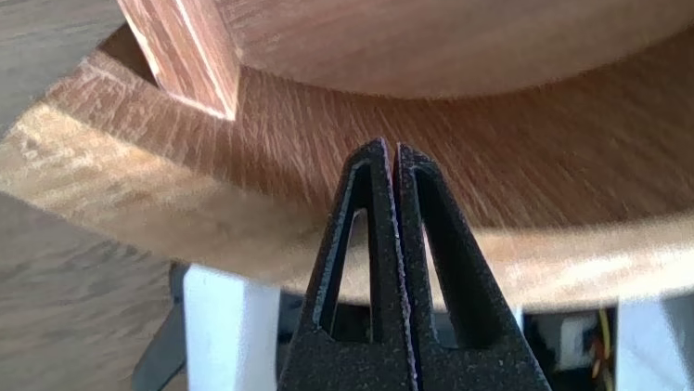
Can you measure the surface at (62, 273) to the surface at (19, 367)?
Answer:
About 181 millimetres.
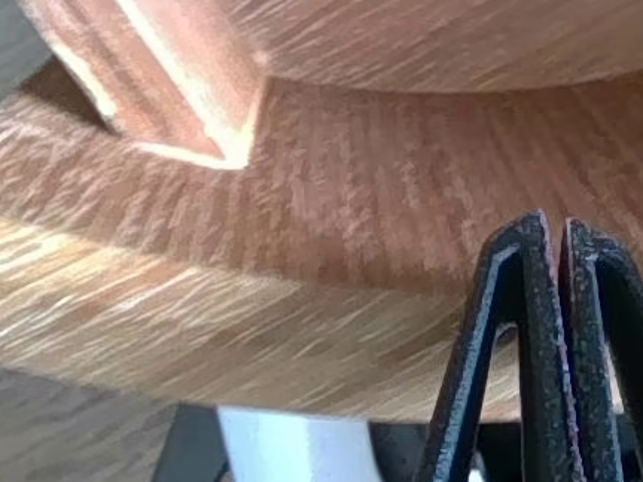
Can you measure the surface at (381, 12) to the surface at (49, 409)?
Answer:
About 728 millimetres.
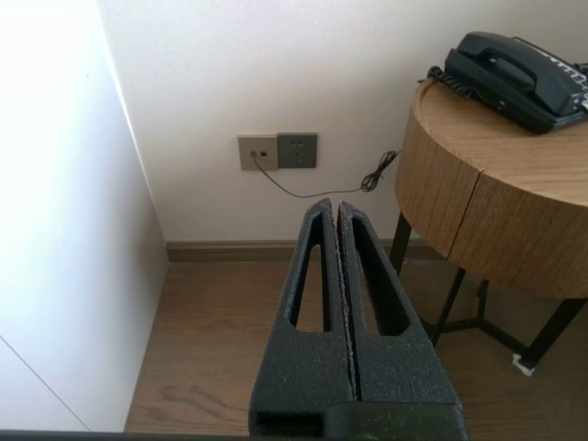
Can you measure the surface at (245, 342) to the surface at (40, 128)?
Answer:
About 677 millimetres.
